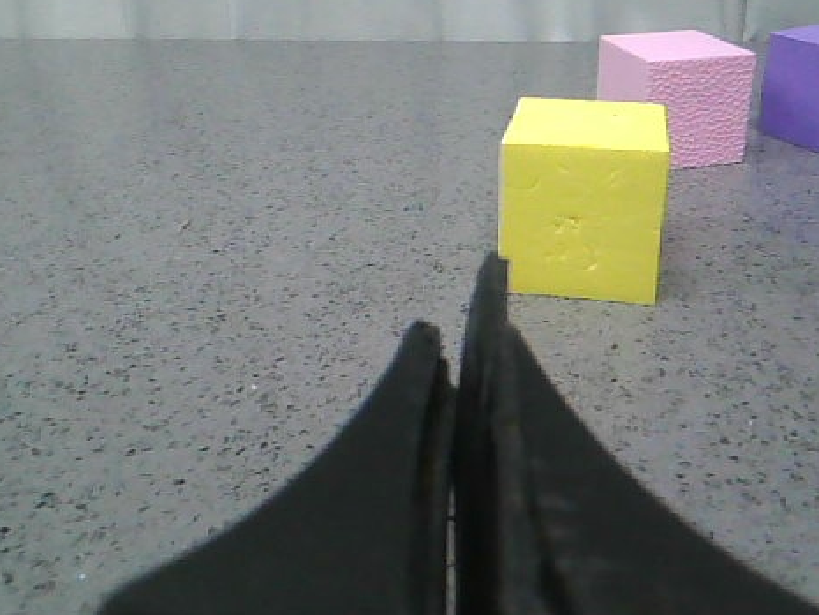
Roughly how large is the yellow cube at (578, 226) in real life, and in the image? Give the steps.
Actual span ≈ 8.2 cm
Edges: (573, 297), (589, 100)
Apparent span = √((589 - 573)² + (297 - 100)²) = 198 px
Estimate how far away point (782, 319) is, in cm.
31.7
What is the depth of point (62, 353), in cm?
29.9
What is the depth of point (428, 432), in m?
0.09
